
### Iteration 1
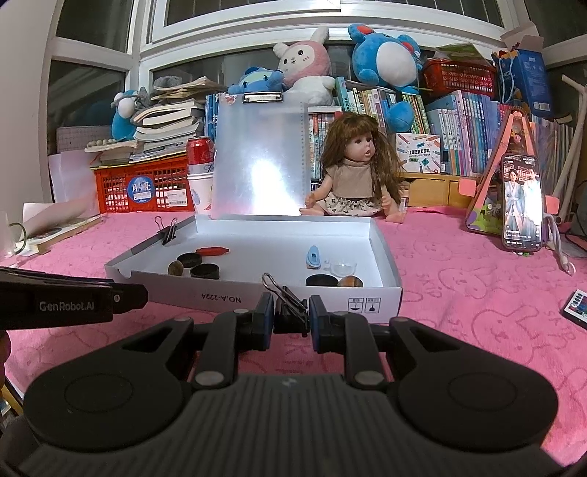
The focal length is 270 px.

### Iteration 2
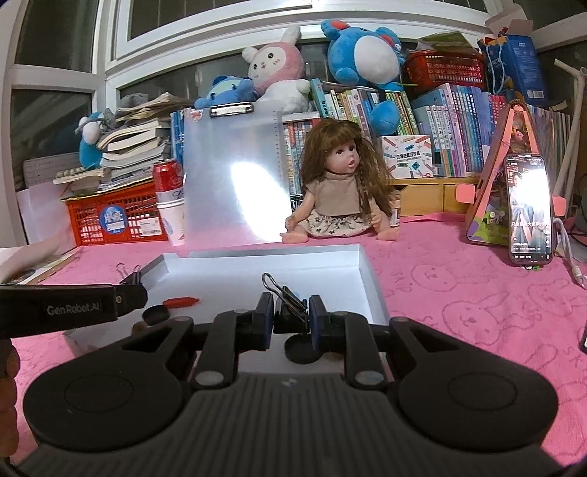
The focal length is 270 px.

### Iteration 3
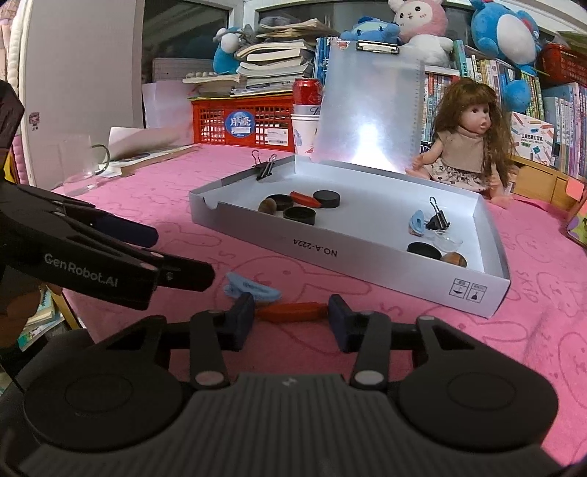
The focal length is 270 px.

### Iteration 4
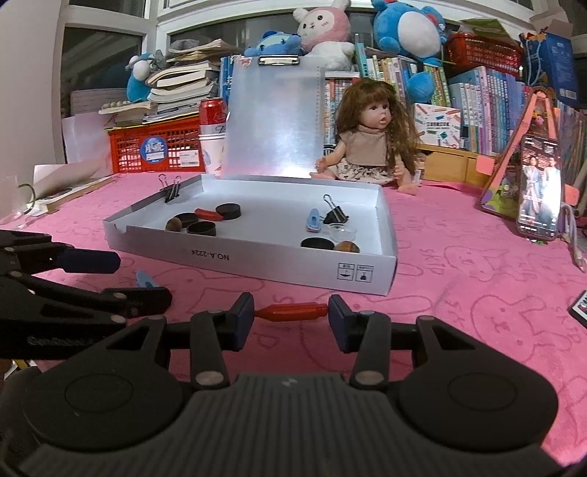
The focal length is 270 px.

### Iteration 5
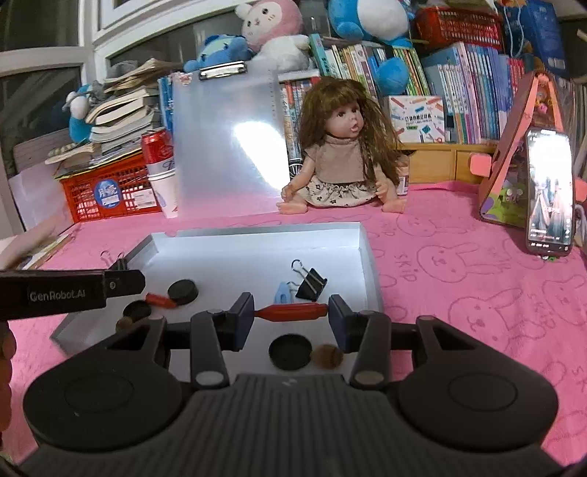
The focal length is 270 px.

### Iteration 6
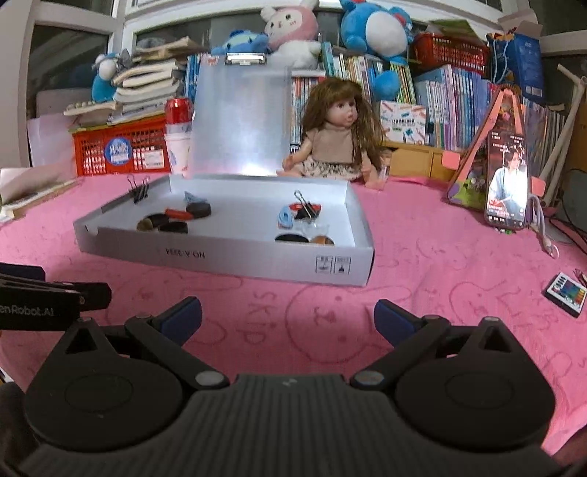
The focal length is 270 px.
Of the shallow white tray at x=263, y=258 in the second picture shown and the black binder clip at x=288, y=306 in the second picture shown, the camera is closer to the black binder clip.
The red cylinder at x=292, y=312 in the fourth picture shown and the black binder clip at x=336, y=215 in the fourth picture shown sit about 197 mm from each other.
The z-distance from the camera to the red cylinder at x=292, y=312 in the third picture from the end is 152 mm.
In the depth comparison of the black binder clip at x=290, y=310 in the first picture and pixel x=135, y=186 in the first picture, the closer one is the black binder clip at x=290, y=310 in the first picture.
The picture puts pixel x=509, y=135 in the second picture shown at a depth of 307 mm.
